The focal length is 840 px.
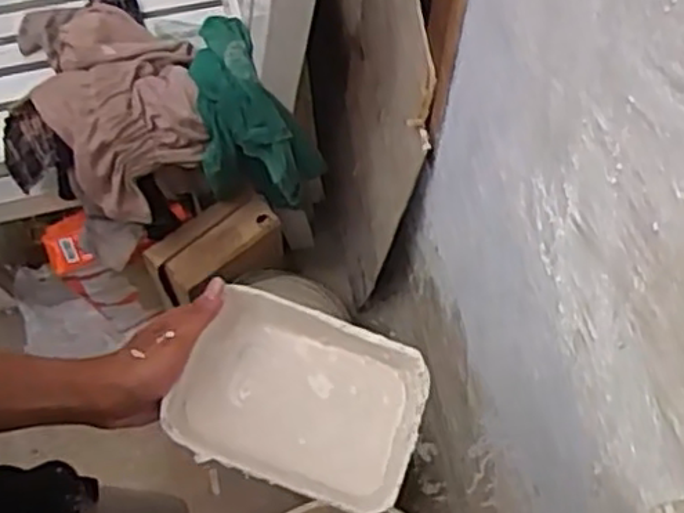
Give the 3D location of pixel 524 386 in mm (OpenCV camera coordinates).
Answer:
(213, 152, 965)

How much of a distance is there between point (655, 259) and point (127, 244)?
3.265 ft

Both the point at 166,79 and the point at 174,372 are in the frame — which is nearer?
the point at 174,372

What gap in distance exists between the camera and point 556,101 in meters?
0.687

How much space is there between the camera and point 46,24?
1.441 metres

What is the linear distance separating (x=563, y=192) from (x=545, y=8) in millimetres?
152

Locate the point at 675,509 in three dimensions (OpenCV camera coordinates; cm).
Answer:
(24.5, 18.6, 60.2)

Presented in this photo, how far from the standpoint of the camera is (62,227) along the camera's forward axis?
143.7 centimetres

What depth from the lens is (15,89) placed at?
144.0 centimetres

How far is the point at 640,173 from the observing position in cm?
55.4

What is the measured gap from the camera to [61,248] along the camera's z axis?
55.31 inches

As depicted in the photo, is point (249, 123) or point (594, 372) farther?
point (249, 123)

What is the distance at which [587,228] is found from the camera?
2.208 feet

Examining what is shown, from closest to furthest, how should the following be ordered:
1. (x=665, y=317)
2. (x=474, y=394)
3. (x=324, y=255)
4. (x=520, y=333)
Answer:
(x=665, y=317) → (x=520, y=333) → (x=474, y=394) → (x=324, y=255)

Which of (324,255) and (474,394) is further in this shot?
(324,255)

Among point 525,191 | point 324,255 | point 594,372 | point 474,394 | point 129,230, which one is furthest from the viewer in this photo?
point 324,255

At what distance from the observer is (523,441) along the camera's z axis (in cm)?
100.0

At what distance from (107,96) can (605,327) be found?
847 mm

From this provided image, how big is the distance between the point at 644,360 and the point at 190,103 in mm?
823

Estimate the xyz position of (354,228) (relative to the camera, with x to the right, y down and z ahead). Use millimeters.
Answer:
(27, -58, 1772)

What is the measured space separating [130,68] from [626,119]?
2.988 ft

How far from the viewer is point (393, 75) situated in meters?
1.441

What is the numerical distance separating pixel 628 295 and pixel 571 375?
19.2 cm
